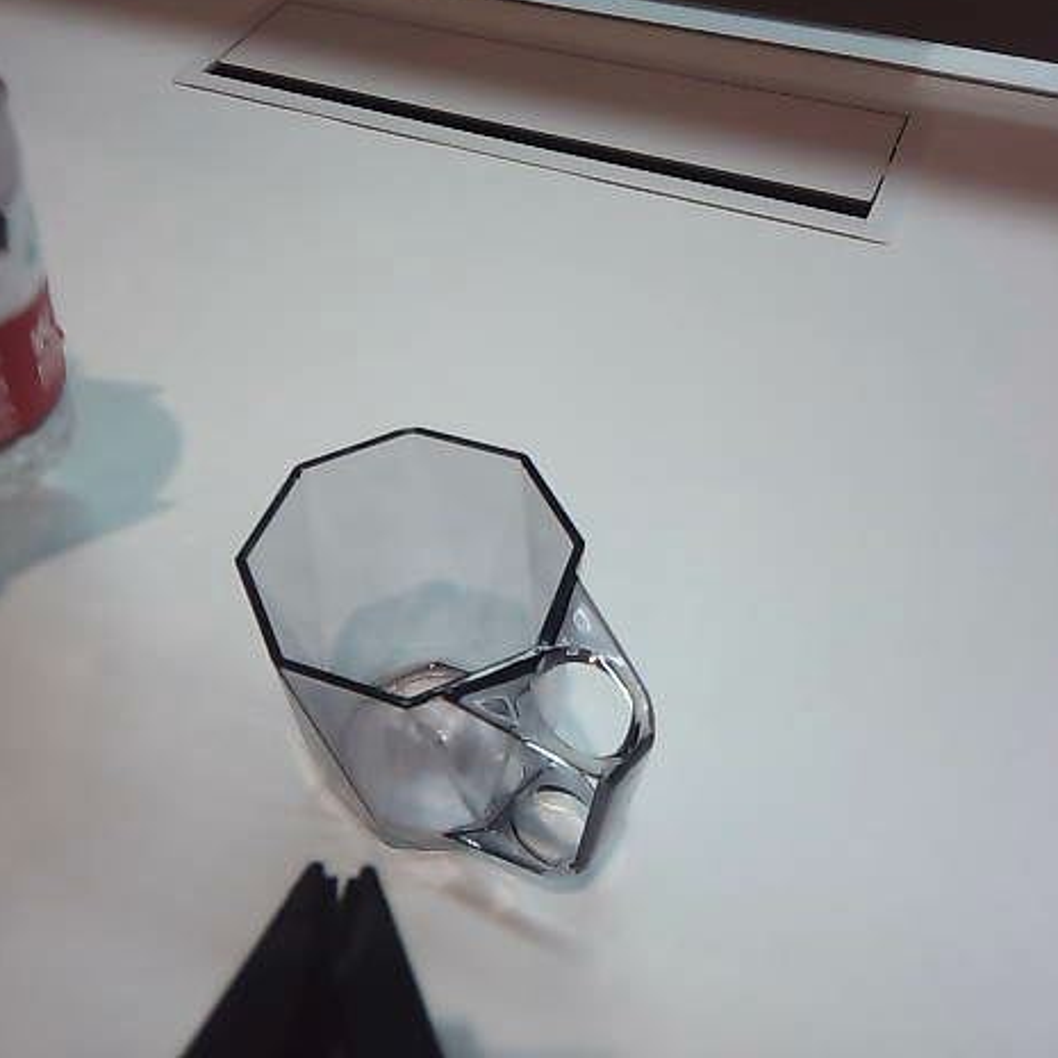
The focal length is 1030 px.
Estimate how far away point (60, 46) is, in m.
0.628
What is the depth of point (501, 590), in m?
0.297
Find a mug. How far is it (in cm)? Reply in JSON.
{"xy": [472, 706], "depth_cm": 22.2}
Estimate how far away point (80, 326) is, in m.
0.461
